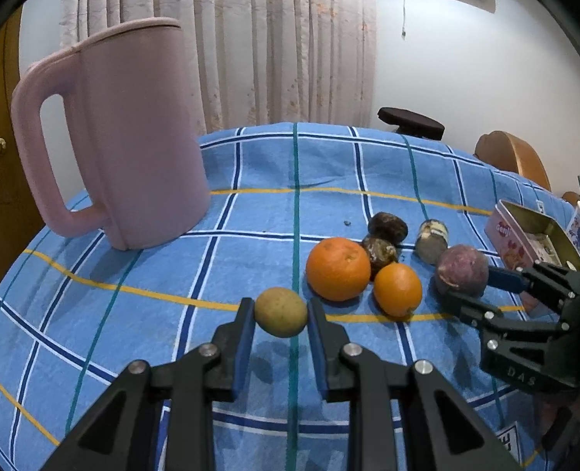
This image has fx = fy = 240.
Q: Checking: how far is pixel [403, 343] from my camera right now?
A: 0.138 m
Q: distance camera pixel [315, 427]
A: 0.098 m
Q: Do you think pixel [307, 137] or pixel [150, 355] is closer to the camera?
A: Pixel [150, 355]
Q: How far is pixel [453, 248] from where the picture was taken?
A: 0.155 m
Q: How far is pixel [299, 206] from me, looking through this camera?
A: 0.251 m
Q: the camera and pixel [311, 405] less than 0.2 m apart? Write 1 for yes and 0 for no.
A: 1
